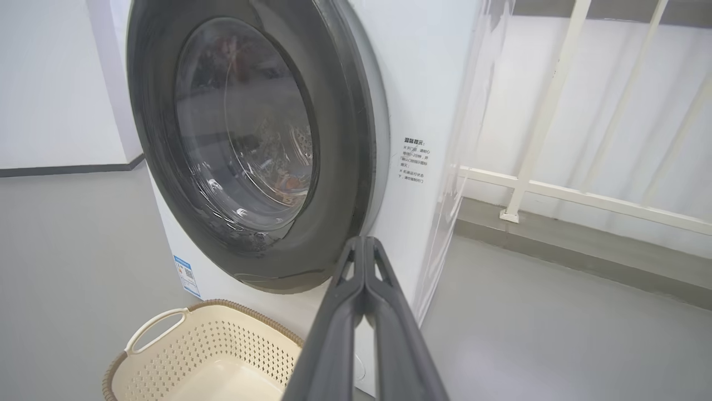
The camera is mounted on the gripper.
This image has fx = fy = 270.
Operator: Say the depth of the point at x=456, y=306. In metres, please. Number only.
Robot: 0.75
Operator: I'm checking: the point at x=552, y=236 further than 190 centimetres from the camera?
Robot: No
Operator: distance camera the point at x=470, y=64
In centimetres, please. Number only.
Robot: 26
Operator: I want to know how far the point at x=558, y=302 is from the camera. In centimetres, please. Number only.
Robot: 80
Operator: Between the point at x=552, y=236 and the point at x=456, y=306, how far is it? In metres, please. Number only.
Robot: 0.58
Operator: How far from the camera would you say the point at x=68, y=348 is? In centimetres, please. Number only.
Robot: 54
